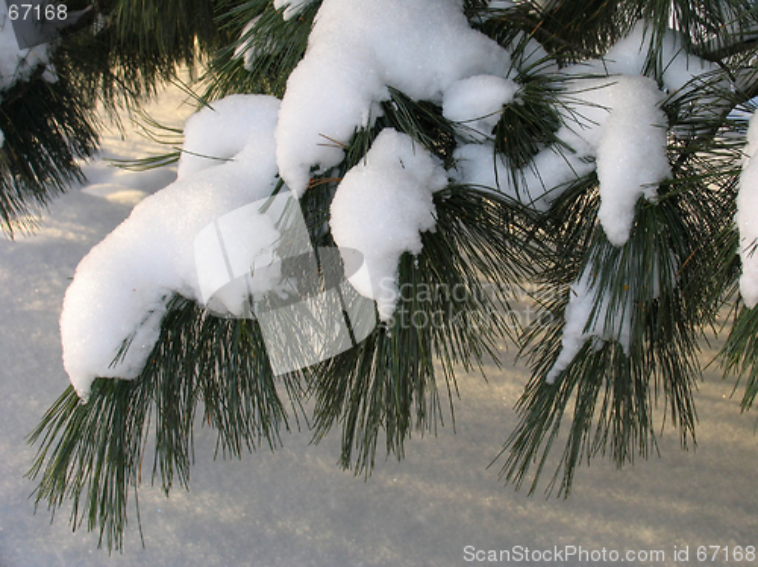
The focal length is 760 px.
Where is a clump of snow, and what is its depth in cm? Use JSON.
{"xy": [161, 250], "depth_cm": 52.3}
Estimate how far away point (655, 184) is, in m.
0.493
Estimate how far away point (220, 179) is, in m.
0.523
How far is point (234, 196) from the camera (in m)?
0.516
